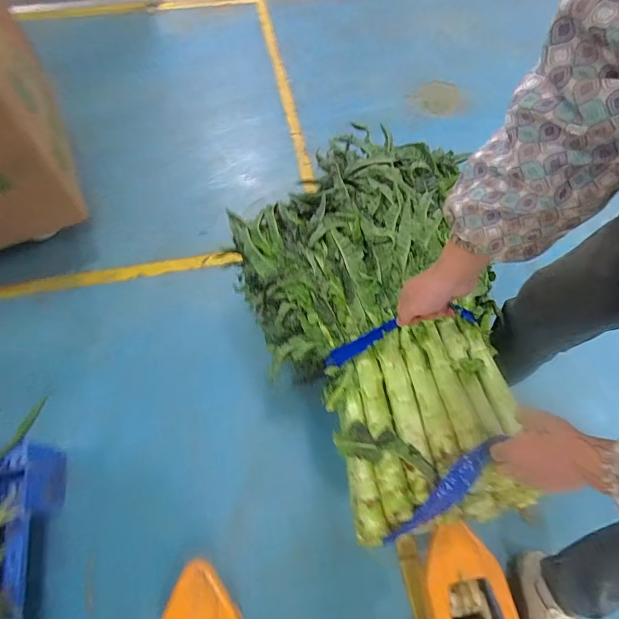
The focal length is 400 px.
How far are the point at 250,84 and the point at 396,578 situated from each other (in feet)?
6.030

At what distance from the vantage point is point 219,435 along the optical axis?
1.045 meters

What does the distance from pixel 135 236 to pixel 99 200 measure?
0.468 ft

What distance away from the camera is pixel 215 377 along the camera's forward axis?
3.529ft

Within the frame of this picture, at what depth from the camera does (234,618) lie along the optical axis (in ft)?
2.514

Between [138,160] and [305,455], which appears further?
[138,160]

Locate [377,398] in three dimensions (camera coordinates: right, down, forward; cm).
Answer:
(11.5, 15.2, 67.9)

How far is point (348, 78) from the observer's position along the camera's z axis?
1683mm

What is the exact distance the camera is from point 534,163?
34.1 cm

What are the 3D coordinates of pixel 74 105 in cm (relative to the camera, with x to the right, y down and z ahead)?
(-92.9, -80.4, 157.2)

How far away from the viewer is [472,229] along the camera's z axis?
0.423 m

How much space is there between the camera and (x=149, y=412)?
103.9 cm

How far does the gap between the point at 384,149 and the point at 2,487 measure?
1064mm

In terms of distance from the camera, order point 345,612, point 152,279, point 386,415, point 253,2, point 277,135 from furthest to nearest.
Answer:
point 253,2 > point 277,135 > point 152,279 > point 345,612 > point 386,415

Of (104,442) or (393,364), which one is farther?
(104,442)

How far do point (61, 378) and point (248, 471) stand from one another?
52.4 centimetres

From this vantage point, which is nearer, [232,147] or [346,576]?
[346,576]

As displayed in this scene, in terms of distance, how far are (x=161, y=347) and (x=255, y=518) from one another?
495 millimetres

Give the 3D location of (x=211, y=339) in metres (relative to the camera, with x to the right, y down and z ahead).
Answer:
(-0.264, 0.082, 1.079)

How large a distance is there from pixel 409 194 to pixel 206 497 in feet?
2.768

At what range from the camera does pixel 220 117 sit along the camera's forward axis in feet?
5.339

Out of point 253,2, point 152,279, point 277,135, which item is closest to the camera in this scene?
point 152,279

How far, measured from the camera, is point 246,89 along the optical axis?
5.595ft
